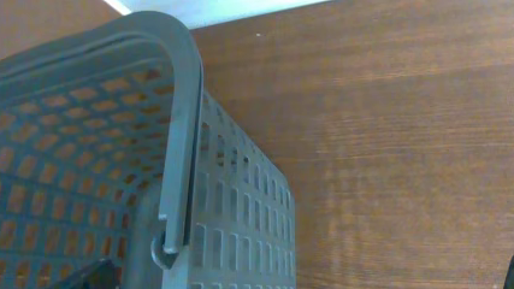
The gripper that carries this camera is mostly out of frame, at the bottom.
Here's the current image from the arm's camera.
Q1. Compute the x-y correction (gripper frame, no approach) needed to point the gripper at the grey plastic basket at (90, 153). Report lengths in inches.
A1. Go 9.9in to the left and 5.2in down.

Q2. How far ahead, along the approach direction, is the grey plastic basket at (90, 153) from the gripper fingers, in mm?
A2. It's 311mm.

